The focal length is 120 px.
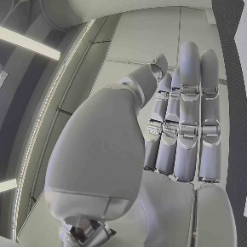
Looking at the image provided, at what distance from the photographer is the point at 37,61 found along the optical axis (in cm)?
120.9

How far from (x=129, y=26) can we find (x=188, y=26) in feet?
2.485

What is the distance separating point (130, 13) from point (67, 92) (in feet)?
4.341

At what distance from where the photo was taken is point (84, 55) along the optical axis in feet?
5.647

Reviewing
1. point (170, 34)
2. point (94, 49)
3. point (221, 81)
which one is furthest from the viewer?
point (94, 49)

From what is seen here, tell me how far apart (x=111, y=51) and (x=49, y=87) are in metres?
0.817

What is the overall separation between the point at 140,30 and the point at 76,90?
1115 millimetres

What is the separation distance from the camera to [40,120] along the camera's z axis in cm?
118.6

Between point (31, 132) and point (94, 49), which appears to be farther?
point (94, 49)

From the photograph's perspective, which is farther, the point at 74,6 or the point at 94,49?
the point at 94,49

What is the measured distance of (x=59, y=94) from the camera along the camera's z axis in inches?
60.73

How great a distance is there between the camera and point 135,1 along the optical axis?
949mm

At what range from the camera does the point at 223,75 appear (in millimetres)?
822

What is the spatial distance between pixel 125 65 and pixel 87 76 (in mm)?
708

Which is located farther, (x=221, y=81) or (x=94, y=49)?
(x=94, y=49)

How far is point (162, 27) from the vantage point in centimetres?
112.0

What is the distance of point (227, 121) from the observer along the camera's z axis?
0.775 m

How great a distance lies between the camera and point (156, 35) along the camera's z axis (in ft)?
3.689

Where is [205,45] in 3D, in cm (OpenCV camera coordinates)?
(89.0, -65.5, 93.1)

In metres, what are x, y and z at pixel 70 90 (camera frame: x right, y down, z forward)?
(-0.819, -0.381, 1.644)

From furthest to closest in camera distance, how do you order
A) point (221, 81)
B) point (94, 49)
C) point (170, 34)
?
point (94, 49) > point (170, 34) > point (221, 81)

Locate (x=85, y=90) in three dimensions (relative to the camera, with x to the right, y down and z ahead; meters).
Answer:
(-0.536, -0.358, 1.555)

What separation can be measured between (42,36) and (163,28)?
1.641 metres
